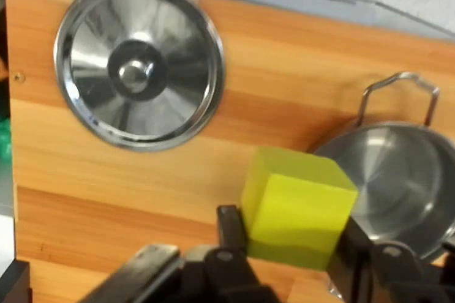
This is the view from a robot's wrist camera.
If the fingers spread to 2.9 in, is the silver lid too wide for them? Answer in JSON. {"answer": true}
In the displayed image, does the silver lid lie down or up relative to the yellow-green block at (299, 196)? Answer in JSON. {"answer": "up"}
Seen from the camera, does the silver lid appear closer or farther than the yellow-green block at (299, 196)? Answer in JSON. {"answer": "farther"}
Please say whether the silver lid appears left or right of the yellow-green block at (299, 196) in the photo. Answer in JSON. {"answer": "left"}
